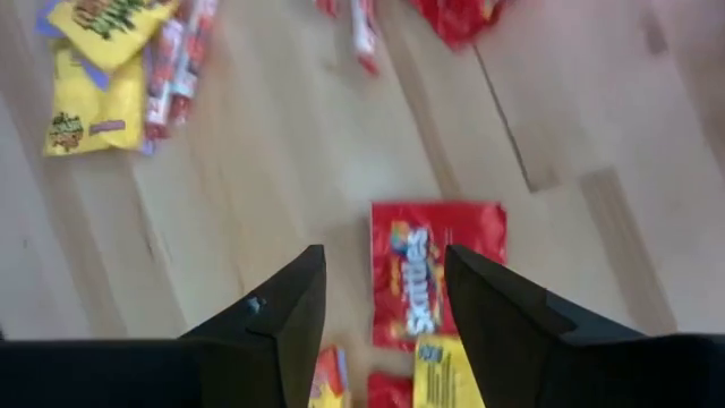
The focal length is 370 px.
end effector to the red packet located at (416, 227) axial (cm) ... 8.9
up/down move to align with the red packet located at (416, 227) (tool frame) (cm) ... down: 2.9
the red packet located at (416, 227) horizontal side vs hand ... right
